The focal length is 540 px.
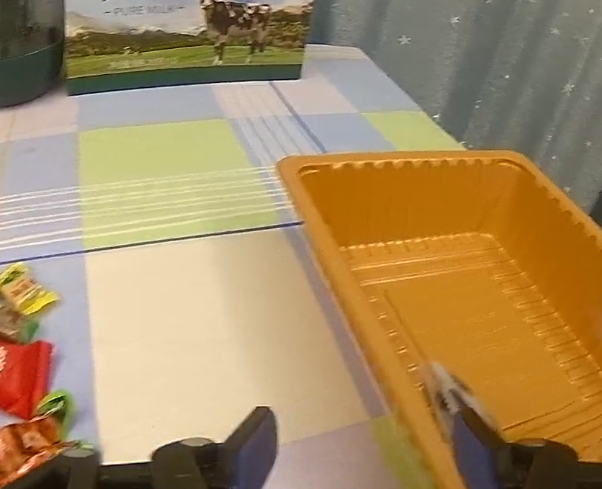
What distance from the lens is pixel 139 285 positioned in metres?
0.34

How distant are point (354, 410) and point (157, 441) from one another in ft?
0.36

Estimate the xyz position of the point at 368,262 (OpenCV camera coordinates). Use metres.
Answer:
(0.048, 0.013, 0.386)

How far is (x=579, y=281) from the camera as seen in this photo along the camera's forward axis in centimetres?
35.2

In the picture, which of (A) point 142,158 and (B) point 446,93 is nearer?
(A) point 142,158

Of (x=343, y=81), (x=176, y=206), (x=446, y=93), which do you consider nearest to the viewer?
(x=176, y=206)

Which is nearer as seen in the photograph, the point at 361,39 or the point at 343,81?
the point at 343,81

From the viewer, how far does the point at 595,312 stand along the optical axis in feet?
1.11

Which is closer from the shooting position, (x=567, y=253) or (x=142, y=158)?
(x=567, y=253)

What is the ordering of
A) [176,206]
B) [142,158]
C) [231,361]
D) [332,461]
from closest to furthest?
[332,461] < [231,361] < [176,206] < [142,158]

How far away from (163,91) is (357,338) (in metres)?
0.38

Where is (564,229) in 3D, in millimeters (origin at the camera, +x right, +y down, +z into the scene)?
(196, -14, 369)

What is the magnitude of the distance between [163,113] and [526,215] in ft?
1.18

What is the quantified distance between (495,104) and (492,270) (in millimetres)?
811

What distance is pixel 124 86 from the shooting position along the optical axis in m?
0.55

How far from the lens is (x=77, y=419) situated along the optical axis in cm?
26.1

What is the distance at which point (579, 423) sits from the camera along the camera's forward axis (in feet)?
0.96

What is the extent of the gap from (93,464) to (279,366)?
0.731 ft

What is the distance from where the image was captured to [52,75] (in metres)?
0.53

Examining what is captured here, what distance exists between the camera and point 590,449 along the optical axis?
27.6 centimetres

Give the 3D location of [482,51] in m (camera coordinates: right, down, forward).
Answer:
(0.349, -0.389, 0.974)

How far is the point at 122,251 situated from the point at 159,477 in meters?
0.30

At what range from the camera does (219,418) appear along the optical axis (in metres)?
0.27
